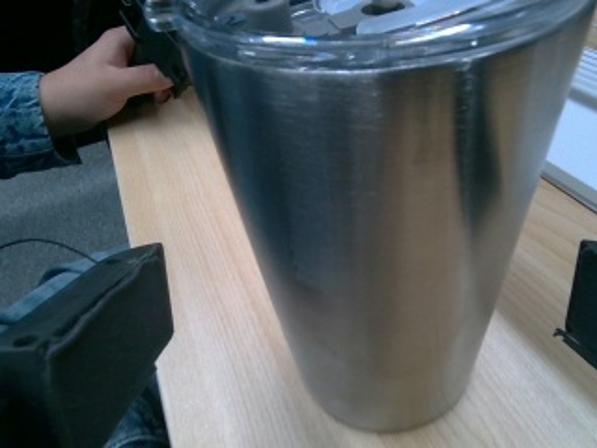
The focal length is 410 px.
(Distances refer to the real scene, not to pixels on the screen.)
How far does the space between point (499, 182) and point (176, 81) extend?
32.3cm

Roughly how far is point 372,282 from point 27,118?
37.6 centimetres

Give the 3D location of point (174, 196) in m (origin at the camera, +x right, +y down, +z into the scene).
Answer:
(-0.089, -0.020, 0.302)

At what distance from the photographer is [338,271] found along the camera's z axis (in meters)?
0.105

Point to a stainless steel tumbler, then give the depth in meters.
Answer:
(375,213), 0.090 meters

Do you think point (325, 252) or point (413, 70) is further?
point (325, 252)

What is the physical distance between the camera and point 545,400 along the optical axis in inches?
6.56

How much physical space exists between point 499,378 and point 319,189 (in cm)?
14.5

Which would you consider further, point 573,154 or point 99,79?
point 99,79

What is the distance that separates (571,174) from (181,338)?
24.8cm

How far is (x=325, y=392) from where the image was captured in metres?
0.163

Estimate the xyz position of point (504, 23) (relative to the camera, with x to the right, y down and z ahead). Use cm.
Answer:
(3.6, -3.5, 6.8)

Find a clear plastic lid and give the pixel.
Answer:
(366, 28)

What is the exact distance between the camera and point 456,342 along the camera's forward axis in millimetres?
132

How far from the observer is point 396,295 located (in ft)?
0.354

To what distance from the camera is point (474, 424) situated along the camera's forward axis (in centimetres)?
16.6

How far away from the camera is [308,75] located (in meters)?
0.072

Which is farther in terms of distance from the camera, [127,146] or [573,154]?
[127,146]

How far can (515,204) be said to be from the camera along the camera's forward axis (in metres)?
0.098
